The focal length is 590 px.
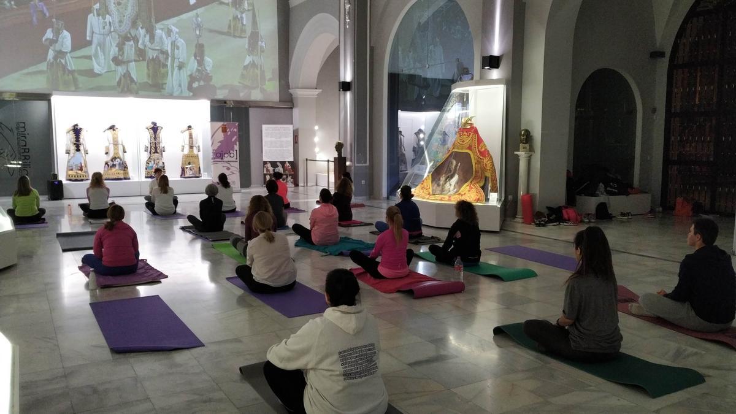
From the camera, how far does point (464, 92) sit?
1162 cm

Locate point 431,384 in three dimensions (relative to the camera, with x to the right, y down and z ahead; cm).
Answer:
(45, 125, 416)

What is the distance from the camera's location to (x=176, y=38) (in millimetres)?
18297

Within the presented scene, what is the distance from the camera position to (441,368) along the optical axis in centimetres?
446

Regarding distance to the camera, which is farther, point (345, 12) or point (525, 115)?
point (345, 12)

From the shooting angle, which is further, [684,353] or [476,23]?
[476,23]

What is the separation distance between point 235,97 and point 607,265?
666 inches

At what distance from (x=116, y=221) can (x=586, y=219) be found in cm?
918

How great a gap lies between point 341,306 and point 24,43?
17.0m

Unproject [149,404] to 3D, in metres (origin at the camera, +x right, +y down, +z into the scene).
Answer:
(-1.40, 1.27, 3.81)

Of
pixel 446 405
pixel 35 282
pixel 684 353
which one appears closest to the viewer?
pixel 446 405

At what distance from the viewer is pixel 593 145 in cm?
1480

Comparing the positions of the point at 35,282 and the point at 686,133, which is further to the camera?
the point at 686,133

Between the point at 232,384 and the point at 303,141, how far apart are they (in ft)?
55.7

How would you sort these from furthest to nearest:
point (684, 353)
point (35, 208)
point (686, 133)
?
point (686, 133)
point (35, 208)
point (684, 353)

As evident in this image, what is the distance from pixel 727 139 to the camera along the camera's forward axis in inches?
515

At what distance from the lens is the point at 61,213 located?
13477 millimetres

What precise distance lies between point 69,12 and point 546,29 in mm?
13271

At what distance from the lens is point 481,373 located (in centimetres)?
436

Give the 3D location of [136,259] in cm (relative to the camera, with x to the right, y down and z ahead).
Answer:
(-285, 64, 729)

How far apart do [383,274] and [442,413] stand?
3247mm

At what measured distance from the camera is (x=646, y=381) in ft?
13.5

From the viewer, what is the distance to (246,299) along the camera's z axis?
20.6ft
